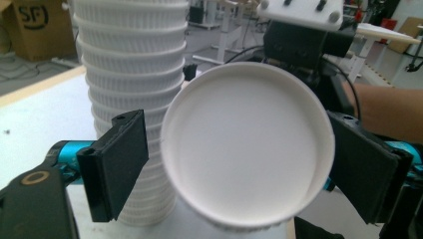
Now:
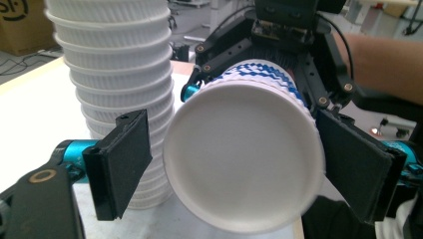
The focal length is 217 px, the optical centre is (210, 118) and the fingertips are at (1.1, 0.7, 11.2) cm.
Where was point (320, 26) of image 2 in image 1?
[327, 69]
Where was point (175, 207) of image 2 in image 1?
[171, 226]
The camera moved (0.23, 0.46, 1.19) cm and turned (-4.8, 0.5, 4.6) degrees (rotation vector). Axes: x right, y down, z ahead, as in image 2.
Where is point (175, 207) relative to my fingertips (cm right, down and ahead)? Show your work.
Match in image 1: (171, 226)
Lens distortion: small
With the camera's turn undone = (171, 226) rotated by (4.8, -0.5, -4.6) degrees = (178, 207)
Shift in x = 178 - 175 = 3 px, too small to triangulate
Depth by eye ≈ 24.0 cm
Right of the camera = (x - centre x) * depth / focal length = (175 - 210) * 24.0 / 217 = -3.9 cm
Down from the camera = (y - centre y) * depth / focal length = (207 - 118) * 24.0 / 217 = 9.8 cm
From the fingertips = (right, down, depth) - fingertips = (-3.9, 9.8, 24.0) - (1.1, 0.7, 11.2) = (-5.0, 9.1, 12.8) cm
Is that point where the fingertips would close? no
